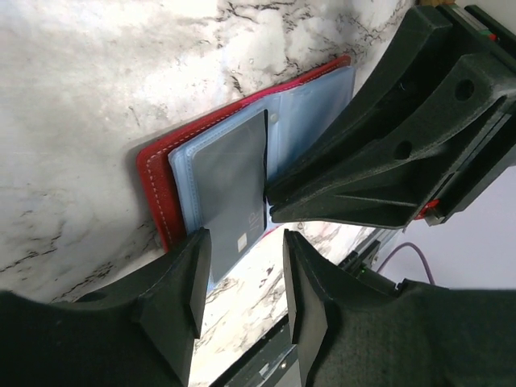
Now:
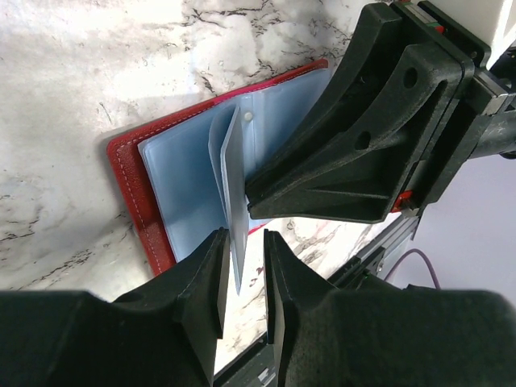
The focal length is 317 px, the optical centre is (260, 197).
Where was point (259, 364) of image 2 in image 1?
[261, 359]
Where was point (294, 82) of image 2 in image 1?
[321, 82]
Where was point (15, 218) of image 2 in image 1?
[37, 234]
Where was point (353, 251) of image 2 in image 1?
[352, 246]
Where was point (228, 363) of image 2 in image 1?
[234, 361]
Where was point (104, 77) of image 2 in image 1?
[135, 79]
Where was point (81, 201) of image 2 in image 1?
[105, 212]
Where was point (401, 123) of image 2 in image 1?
[448, 136]
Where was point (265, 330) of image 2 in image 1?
[271, 327]
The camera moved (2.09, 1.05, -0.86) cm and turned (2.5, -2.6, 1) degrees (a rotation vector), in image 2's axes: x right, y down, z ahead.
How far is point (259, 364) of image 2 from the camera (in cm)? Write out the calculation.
In image 1: (261, 359)
Lens distortion: small
With the camera's turn undone = (261, 359) rotated by (-2.5, 2.6, -1) degrees = (279, 377)
Parallax in x = 279 − 259 = 20 px
Pixels from centre = 279 − 260 = 19 px
Depth = (focal length × move right − pixels from centre × move ahead) ÷ parallax = (317 × 2.09 − 19 × (-0.86)) ÷ 20 = (662.53 − (-16.34)) ÷ 20 = 678.87 ÷ 20 = 33.9 cm
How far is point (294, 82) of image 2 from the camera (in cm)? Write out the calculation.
In image 1: (321, 82)
Lens distortion: small
With the camera's turn undone = (321, 82) rotated by (-2.5, 2.6, -1) degrees = (333, 95)
Parallax in x = 333 − 294 = 39 px
Pixels from centre = 333 − 260 = 73 px
Depth = (focal length × move right − pixels from centre × move ahead) ÷ parallax = (317 × 2.09 − 73 × (-0.86)) ÷ 39 = (662.53 − (-62.78)) ÷ 39 = 725.31 ÷ 39 = 18.6 cm
